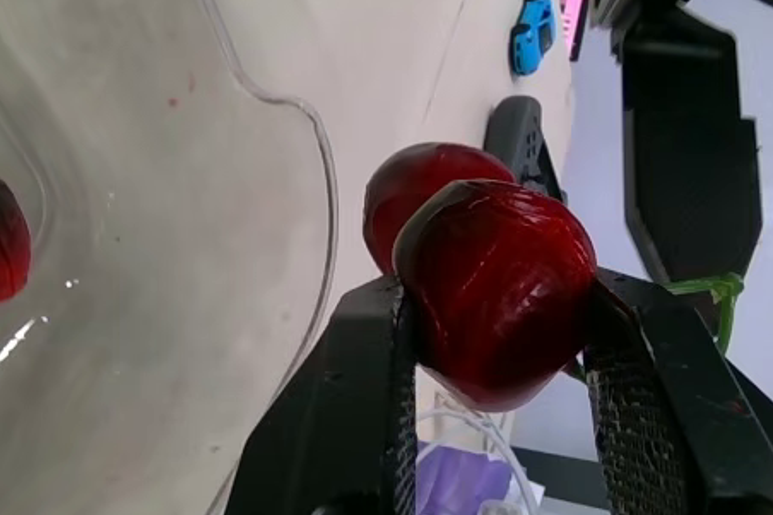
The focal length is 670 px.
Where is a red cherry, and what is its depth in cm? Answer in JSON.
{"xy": [496, 264], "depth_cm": 8.5}
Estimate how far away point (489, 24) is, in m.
0.525
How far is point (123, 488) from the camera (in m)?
0.202
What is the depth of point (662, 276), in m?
0.135
